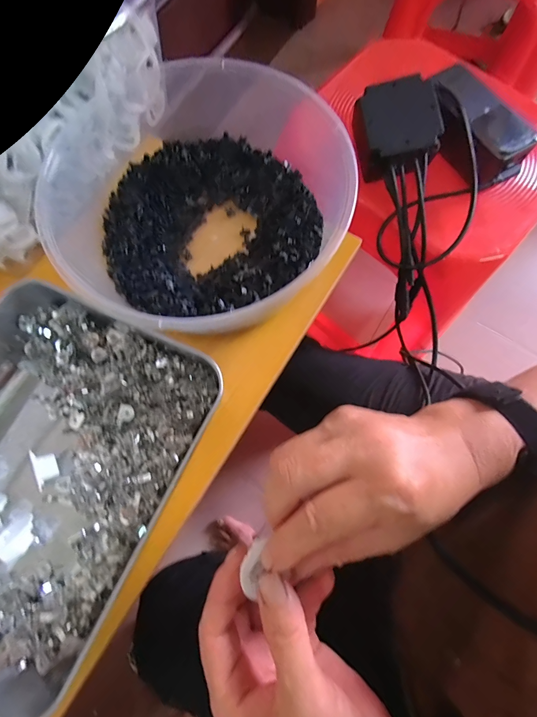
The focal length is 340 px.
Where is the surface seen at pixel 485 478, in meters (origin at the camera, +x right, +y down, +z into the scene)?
(0.121, 0.067, 0.190)

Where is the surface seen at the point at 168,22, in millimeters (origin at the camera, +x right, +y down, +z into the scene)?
(-304, -1015, 1035)

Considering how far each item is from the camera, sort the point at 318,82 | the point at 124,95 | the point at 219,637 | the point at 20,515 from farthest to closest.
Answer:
the point at 318,82
the point at 124,95
the point at 20,515
the point at 219,637

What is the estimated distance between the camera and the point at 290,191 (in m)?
0.33

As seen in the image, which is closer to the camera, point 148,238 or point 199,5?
point 148,238

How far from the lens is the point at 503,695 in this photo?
161 millimetres

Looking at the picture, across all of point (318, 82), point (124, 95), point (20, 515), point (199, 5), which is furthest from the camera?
point (318, 82)

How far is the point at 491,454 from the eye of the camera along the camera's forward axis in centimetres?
19.1

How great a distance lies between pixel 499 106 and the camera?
0.36 meters

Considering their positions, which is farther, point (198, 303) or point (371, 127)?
point (371, 127)

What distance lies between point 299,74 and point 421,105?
105.2 cm

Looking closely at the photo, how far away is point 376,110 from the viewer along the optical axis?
34.7cm

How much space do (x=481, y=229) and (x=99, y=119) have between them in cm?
40.2

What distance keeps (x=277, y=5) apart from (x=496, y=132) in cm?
126.8

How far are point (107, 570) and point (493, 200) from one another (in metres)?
0.52

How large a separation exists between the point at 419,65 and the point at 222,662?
2.304 feet

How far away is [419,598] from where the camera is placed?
0.24m

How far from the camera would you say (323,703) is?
14.9cm

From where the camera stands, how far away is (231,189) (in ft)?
1.11

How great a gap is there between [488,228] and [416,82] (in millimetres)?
170

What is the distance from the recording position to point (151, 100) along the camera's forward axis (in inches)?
13.70

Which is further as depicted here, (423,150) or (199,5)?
(199,5)

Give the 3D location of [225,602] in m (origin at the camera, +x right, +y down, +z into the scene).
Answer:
(-0.023, 0.129, 0.178)
